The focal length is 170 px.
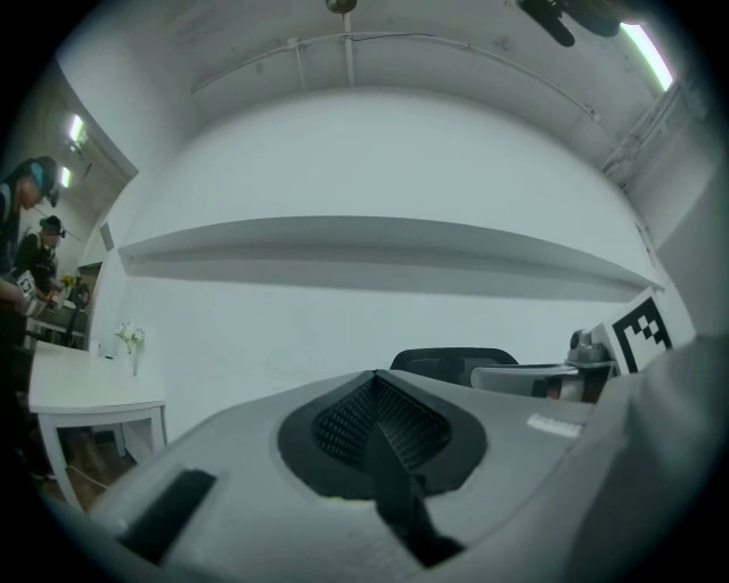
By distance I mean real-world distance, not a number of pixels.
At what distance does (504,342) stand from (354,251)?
2.087 ft

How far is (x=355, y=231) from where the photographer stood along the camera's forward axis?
53.8cm

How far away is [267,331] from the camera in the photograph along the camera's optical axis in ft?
1.747

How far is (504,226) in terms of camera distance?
0.437 m

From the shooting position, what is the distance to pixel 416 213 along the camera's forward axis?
1.500 ft

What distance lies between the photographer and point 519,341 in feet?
1.631

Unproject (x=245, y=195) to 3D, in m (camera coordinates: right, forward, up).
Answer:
(-0.448, 0.513, 0.355)

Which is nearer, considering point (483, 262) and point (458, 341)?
point (458, 341)

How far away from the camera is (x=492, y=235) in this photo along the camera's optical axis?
1.541 ft

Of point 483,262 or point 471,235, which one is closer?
point 471,235

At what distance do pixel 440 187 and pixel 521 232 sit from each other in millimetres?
306

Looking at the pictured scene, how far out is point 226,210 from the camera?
19.61 inches

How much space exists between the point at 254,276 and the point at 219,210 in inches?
11.73

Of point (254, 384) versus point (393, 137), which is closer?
point (254, 384)

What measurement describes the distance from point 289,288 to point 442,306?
53.5 centimetres

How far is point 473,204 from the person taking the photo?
0.458m

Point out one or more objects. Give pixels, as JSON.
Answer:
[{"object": "black bag strap", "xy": [392, 500]}]

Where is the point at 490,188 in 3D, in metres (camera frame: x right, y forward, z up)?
(0.437, 0.476, 0.361)
